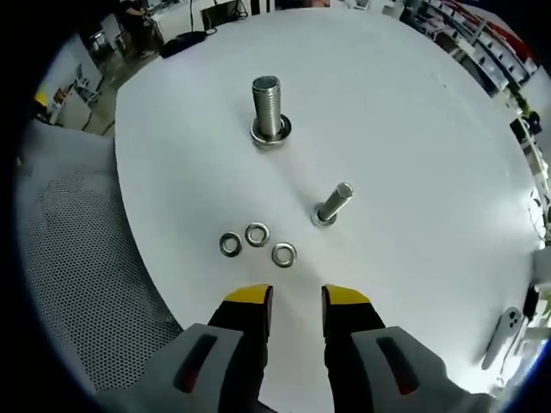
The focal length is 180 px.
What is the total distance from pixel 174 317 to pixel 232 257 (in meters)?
0.09

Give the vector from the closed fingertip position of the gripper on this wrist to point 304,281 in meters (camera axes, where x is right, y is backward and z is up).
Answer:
(0.000, -0.006, -0.003)

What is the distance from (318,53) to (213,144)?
0.23 metres

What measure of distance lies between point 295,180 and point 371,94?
0.17m

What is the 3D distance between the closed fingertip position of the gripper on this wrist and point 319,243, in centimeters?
3.3

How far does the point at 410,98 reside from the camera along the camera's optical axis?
0.20 m

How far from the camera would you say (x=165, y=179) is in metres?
0.15

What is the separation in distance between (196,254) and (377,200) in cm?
16.5

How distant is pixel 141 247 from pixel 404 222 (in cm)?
25.7

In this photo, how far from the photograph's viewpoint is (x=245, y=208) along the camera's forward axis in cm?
14.7

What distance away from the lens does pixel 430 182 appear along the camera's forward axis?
6.28 inches

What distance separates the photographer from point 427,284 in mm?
132

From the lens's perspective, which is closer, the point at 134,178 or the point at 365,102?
the point at 134,178

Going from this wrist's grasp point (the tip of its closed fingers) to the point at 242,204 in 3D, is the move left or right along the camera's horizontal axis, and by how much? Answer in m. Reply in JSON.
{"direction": "left", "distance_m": 0.050}

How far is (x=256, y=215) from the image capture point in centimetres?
14.6

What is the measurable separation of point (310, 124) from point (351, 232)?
11.2cm

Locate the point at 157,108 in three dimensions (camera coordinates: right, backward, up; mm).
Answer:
(-186, -180, 139)

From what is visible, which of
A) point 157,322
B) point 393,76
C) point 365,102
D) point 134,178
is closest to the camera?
point 157,322

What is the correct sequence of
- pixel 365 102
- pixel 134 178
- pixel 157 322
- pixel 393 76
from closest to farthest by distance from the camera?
pixel 157 322 < pixel 134 178 < pixel 365 102 < pixel 393 76

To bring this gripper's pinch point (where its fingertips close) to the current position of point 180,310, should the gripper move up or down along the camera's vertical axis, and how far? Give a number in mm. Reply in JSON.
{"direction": "down", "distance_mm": 37}

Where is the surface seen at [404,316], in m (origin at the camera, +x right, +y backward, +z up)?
(0.109, -0.124, -0.104)

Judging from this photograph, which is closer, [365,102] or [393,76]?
[365,102]

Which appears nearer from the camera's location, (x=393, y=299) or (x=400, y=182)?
(x=393, y=299)

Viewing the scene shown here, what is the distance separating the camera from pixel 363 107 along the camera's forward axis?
0.594 feet

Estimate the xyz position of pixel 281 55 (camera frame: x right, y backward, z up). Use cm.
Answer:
(-1.3, -20.8, 23.2)

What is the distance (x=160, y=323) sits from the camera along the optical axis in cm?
11.8

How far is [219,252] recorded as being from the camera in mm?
137
